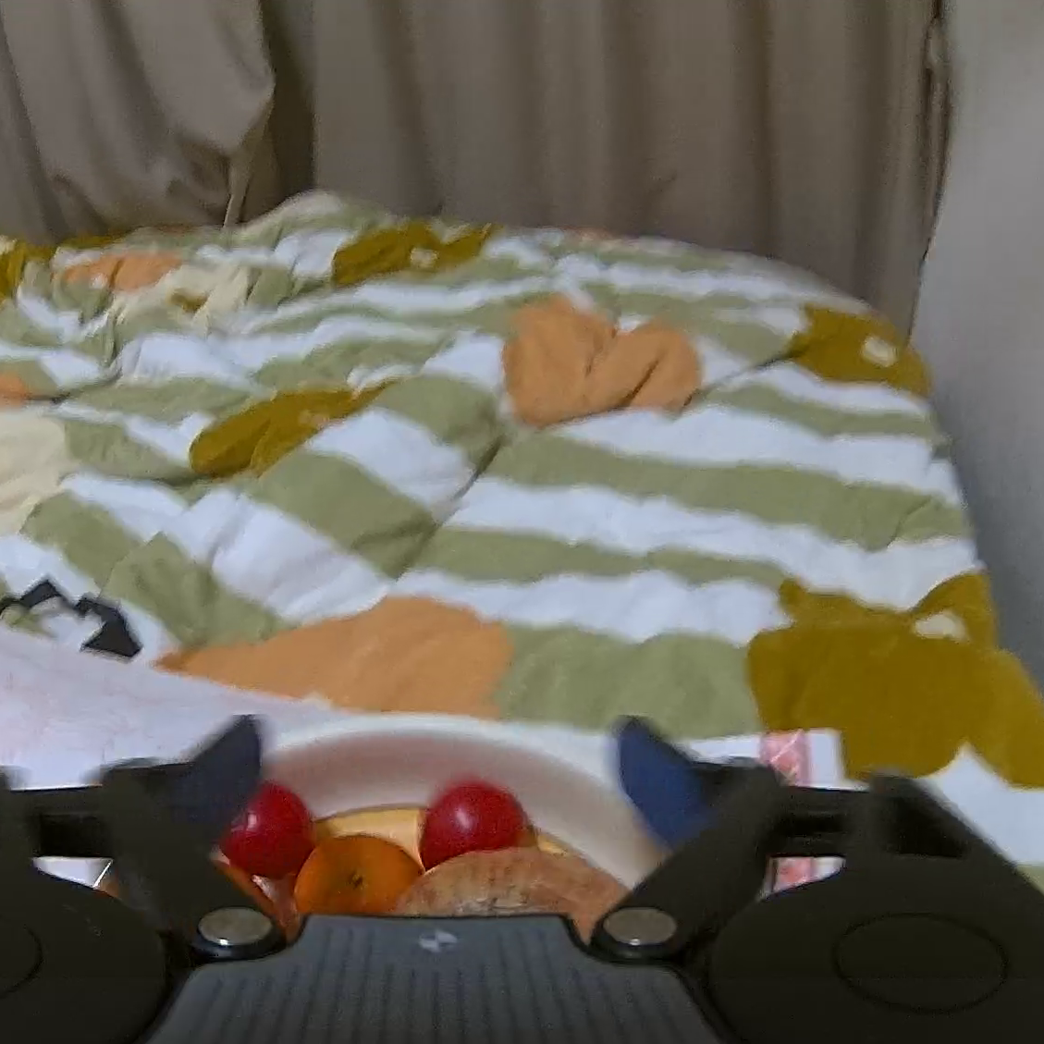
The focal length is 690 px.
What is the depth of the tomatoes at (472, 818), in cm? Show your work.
True size ≈ 2.9 cm
Endpoints: (419, 831), (523, 807)
Size in the image = sqrt((523 - 419)^2 + (831 - 807)^2) = 107 px
Depth = focal length * true size / size in the image = 690 * 2.9 / 107 = 18.7 cm
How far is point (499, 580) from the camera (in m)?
0.53
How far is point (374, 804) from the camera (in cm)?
20.5
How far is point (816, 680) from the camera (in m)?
0.35
